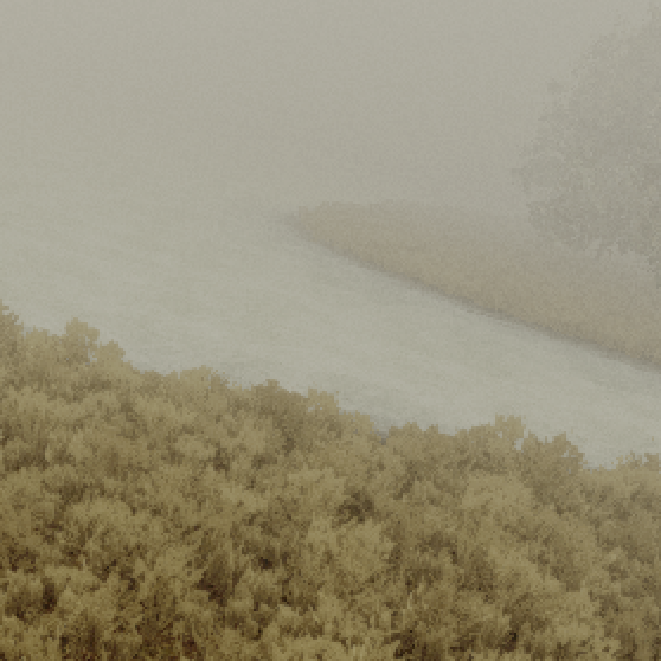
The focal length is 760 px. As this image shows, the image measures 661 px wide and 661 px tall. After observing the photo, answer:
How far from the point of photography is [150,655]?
199 inches

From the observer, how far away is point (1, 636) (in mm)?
4108

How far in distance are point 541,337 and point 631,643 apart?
1488cm

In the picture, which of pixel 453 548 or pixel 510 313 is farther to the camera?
pixel 510 313

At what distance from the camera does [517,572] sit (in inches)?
268

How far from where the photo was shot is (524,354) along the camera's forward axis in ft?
62.3

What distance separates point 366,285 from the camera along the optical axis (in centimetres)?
2175

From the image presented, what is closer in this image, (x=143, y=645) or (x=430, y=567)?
(x=143, y=645)

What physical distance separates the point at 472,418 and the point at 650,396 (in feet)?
22.9

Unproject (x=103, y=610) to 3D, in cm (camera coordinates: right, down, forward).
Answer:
(-157, 193, 488)

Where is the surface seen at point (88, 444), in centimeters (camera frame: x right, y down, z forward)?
(-242, 114, 721)

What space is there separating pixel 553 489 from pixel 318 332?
743 cm

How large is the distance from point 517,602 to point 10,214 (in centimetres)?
1662

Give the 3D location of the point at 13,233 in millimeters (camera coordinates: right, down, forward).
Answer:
(-7515, -2272, 17248)

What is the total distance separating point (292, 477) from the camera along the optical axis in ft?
24.1

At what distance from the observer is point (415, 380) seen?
48.0ft

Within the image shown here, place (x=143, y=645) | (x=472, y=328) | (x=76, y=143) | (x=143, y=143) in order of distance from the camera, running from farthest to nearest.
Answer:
(x=143, y=143) → (x=76, y=143) → (x=472, y=328) → (x=143, y=645)

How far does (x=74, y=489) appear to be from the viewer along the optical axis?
21.9 feet

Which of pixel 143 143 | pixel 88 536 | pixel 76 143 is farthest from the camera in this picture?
pixel 143 143

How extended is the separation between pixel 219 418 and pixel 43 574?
14.6 ft

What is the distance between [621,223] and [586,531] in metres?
29.5

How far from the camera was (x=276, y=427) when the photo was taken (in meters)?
9.17

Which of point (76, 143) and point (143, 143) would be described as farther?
point (143, 143)
